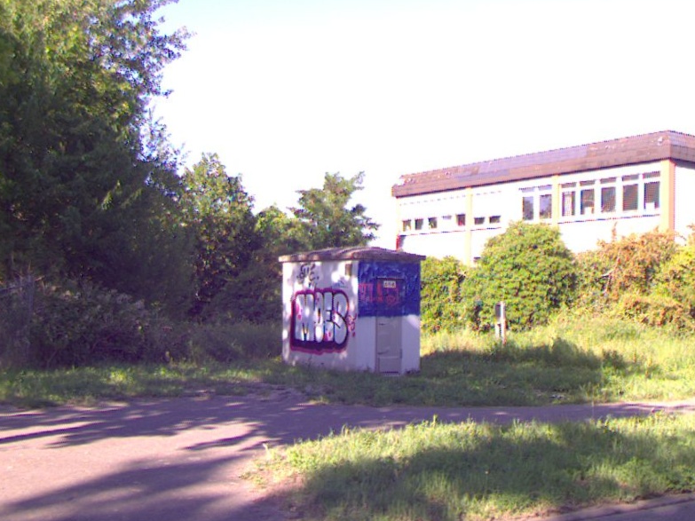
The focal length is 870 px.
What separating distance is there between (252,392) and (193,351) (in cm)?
771

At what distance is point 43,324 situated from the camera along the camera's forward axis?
57.1ft

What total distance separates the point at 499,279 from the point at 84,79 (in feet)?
51.8

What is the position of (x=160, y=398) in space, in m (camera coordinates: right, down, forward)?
(-2.51, 1.78, 11.57)

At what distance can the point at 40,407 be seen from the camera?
1036 cm

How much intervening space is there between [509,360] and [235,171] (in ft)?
139

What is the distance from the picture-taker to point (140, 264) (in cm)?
2093

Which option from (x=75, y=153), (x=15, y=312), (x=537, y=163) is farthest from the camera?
(x=537, y=163)

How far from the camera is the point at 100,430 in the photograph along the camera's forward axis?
8928 millimetres

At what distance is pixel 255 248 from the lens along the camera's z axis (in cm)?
5483

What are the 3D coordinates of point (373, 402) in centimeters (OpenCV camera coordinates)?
(34, 183, 1169)

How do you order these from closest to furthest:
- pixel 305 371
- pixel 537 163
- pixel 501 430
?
pixel 501 430
pixel 305 371
pixel 537 163

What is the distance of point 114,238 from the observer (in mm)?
20805

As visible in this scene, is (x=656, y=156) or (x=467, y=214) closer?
(x=656, y=156)

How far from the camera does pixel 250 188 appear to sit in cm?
5701

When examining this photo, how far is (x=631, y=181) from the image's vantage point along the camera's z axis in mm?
46816

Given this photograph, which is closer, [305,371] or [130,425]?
[130,425]

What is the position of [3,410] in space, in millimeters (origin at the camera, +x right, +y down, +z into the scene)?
(-4025, 1688, 10002)

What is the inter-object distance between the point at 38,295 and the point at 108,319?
1597mm

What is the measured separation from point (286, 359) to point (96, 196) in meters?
5.97

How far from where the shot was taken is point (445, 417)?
1000 centimetres

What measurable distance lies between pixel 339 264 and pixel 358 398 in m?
6.28

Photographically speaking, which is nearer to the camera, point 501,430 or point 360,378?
point 501,430
